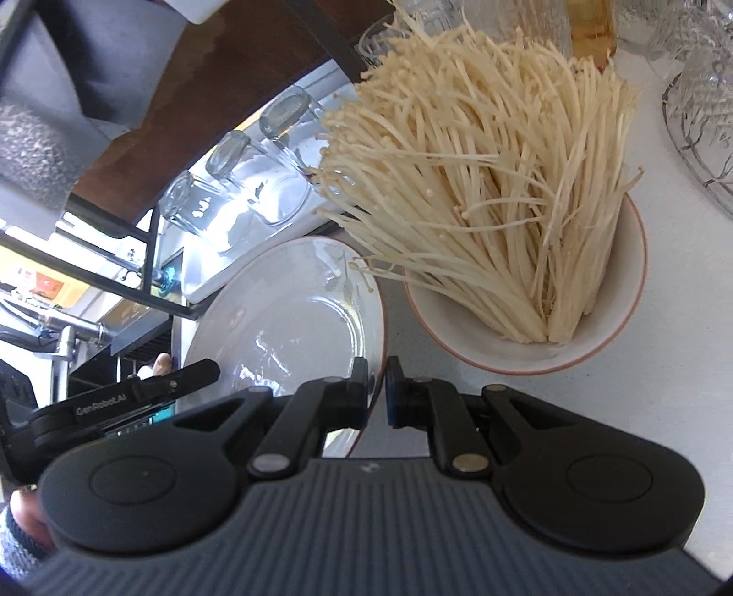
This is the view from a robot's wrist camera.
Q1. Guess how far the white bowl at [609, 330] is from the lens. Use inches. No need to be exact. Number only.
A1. 4

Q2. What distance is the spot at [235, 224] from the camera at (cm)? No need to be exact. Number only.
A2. 34

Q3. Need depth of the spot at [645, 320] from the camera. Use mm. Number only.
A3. 150

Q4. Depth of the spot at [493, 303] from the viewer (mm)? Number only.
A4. 146

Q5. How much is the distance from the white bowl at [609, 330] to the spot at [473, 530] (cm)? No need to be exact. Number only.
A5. 11

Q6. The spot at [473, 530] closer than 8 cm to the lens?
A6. yes

